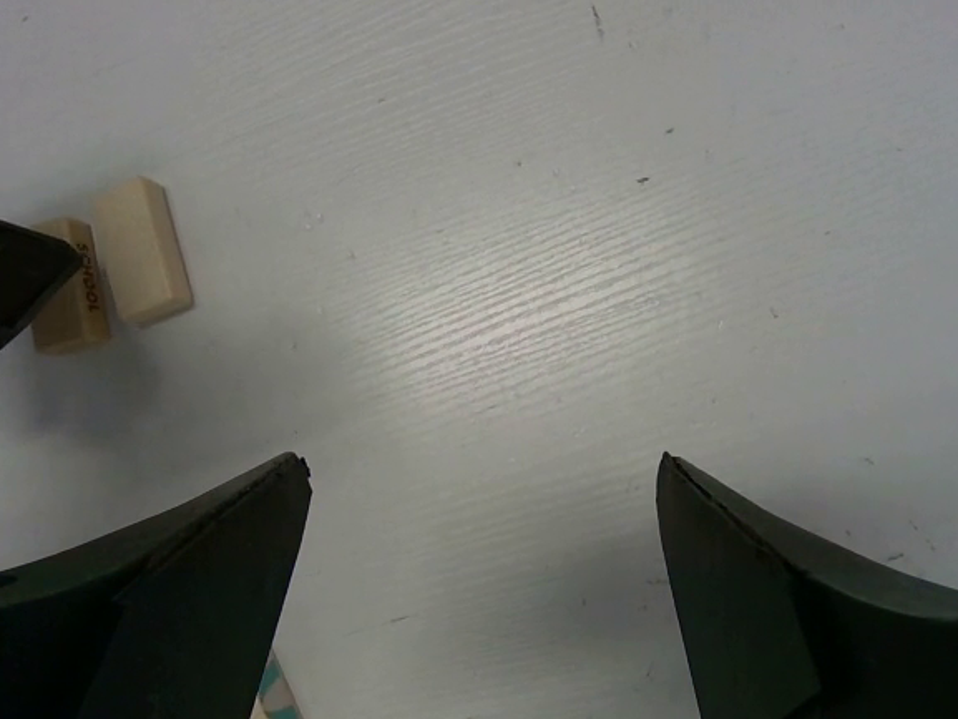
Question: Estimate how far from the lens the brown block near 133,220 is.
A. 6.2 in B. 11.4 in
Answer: B

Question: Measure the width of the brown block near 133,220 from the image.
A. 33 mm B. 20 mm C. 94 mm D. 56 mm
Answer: A

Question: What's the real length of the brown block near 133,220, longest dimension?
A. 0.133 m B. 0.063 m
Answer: B

